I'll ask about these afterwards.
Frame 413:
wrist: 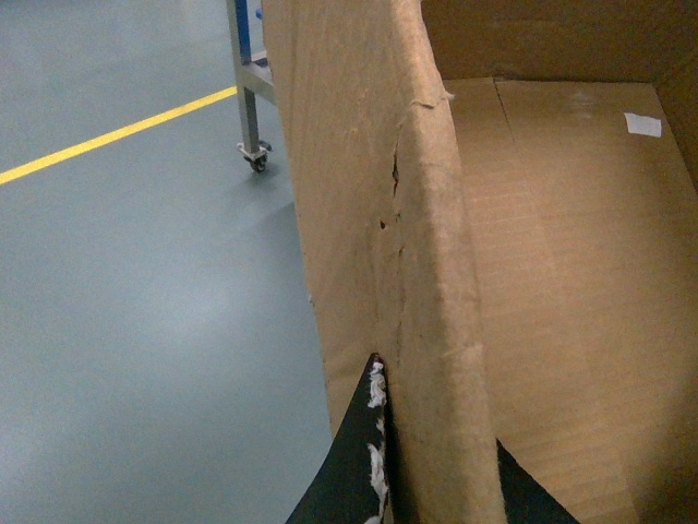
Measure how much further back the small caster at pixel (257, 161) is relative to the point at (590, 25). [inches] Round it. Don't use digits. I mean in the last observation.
forty-three inches
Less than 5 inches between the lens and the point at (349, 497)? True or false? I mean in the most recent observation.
true
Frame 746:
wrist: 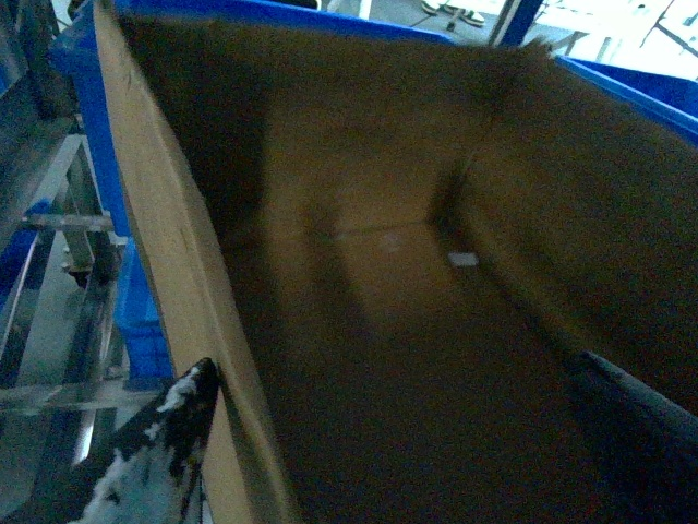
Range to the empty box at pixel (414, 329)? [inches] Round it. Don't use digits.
fourteen inches
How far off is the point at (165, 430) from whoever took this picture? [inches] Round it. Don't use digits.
three inches
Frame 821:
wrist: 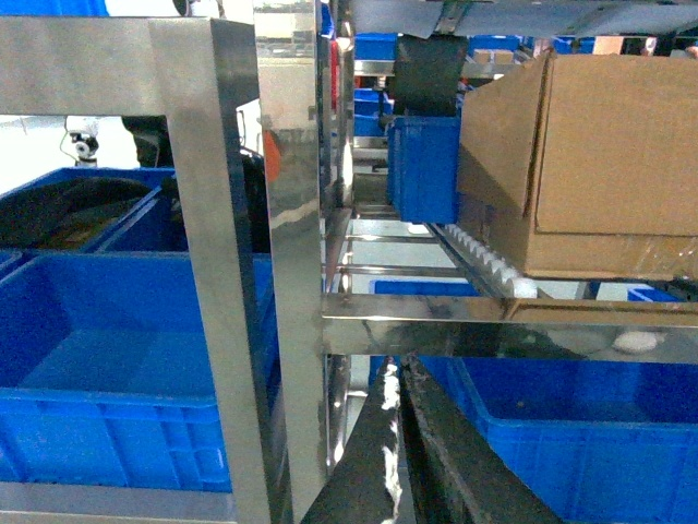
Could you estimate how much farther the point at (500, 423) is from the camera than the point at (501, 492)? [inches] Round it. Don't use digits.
twenty-one inches
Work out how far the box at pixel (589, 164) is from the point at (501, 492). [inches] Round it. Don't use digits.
fifteen inches
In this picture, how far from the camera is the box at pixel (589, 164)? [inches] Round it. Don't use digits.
fifteen inches
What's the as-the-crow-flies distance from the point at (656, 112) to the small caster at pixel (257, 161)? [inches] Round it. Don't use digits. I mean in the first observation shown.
forty-seven inches
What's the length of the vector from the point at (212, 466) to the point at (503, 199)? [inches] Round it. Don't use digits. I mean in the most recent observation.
eighteen inches
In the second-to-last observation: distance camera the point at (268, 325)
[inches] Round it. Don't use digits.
thirteen inches
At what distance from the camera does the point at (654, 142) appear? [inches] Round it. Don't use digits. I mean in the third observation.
fifteen inches
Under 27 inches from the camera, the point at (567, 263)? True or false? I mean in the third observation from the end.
true
